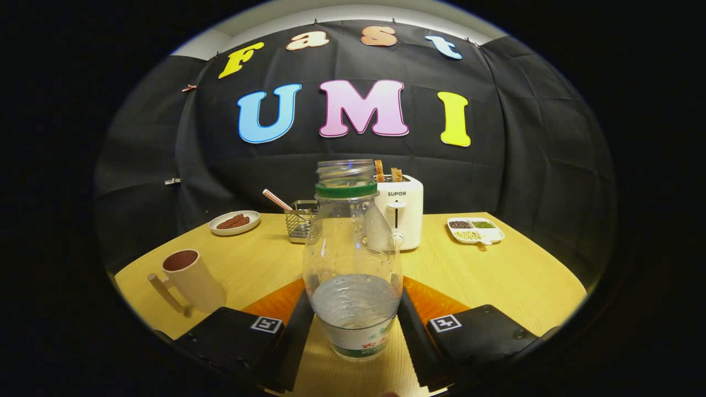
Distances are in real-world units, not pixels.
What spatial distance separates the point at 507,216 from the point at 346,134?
2.774ft

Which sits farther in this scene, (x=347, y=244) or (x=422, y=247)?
(x=422, y=247)

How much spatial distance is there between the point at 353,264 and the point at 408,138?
0.649 metres

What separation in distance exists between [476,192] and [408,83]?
60.4cm

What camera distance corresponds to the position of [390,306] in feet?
0.310

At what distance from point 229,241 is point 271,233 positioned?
5.30 inches

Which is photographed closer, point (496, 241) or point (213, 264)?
point (213, 264)

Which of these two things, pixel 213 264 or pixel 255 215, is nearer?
pixel 213 264

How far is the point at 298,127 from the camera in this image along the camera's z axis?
62.0cm

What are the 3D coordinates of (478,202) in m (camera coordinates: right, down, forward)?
(0.537, -0.020, 0.679)

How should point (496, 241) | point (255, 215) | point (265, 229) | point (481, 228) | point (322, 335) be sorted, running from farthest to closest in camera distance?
1. point (255, 215)
2. point (265, 229)
3. point (481, 228)
4. point (496, 241)
5. point (322, 335)

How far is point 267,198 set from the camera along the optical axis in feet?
2.375

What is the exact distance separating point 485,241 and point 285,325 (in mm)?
440

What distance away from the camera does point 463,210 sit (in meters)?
0.693

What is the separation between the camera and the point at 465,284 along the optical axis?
23.6 cm

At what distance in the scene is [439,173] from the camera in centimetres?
65.2

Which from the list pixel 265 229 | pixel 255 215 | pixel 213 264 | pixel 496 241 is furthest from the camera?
pixel 255 215

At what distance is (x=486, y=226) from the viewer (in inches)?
16.60

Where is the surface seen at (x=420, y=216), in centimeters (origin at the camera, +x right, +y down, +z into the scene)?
(12.7, 2.5, 35.5)

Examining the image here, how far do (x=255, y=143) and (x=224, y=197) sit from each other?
0.377 m

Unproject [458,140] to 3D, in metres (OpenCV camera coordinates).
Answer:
(0.409, -0.303, 0.609)

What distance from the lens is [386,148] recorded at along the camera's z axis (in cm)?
63.3

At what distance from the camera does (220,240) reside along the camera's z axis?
41.1 cm
